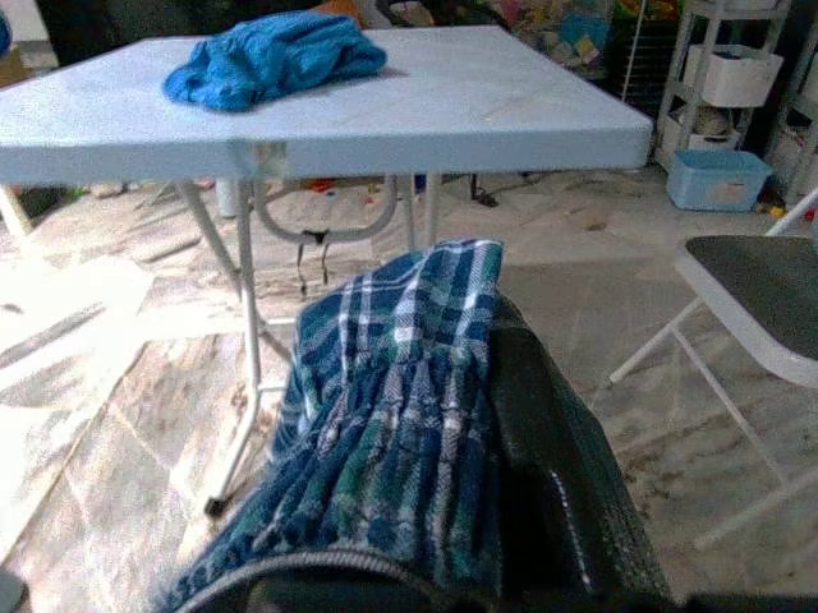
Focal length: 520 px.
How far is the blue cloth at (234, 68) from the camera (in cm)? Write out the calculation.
Real span: about 25.5 cm
Edge pixels: (163, 89), (360, 33)
Apparent span = sqrt((360 - 163)^2 + (89 - 33)^2) = 205 px
Distance = focal length * real span / apparent span = 520 * 25.5 / 205 = 64.7 cm
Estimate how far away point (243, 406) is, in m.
1.190
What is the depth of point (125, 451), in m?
1.098
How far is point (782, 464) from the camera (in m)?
1.022
